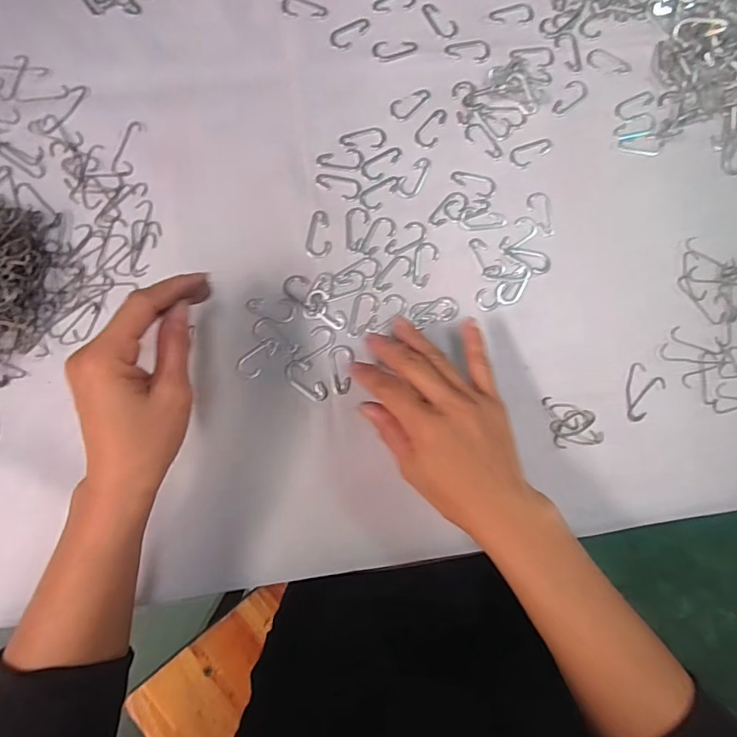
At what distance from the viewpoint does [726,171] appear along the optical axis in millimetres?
393

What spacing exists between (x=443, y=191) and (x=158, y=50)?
0.839 feet

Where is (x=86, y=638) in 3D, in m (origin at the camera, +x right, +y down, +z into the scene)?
(-0.152, 0.145, 0.259)

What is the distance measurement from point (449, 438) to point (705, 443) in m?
0.225

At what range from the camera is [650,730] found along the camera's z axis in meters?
0.245

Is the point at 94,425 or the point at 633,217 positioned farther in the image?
the point at 633,217

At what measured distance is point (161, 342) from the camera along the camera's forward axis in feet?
0.915

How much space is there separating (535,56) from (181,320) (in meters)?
0.357

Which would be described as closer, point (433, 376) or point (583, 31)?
point (433, 376)

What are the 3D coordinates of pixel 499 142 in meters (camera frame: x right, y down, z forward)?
(0.106, -0.183, 0.389)

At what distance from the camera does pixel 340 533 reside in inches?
13.69

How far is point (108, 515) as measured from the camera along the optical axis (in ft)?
0.849

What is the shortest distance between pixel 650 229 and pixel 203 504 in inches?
15.97

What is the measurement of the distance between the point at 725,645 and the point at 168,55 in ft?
4.876

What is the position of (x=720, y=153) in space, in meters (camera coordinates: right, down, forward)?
(0.288, -0.176, 0.394)

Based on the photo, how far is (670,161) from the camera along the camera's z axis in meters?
0.390

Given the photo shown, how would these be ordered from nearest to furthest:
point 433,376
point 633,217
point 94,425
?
point 94,425 → point 433,376 → point 633,217

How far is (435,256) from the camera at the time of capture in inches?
14.82

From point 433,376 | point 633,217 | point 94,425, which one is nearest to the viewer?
point 94,425

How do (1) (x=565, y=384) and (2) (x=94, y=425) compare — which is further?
(1) (x=565, y=384)

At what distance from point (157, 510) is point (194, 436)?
0.059m

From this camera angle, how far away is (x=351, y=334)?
0.368m

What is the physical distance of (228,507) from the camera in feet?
1.136
